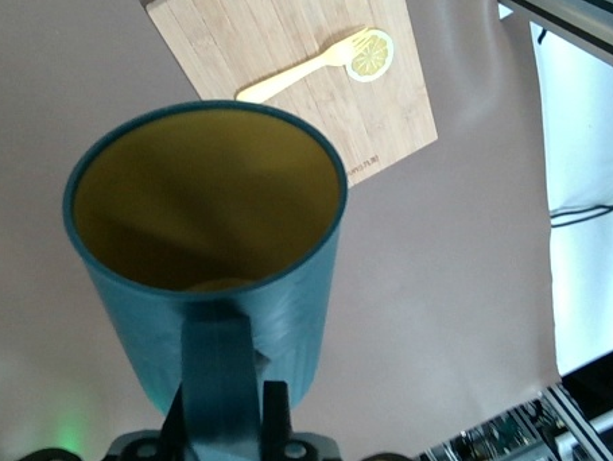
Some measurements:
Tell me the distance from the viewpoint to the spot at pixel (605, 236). About 105.0 cm.
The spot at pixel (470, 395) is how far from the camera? About 134.1 cm.
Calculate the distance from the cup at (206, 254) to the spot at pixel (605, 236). About 103.3 cm.
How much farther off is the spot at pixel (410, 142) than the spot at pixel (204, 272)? About 46.4 cm.
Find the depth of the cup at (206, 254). About 22.2 cm.
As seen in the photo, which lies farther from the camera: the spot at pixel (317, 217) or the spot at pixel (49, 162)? The spot at pixel (49, 162).
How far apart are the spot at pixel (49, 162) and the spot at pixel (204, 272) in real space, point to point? About 40.5 cm.
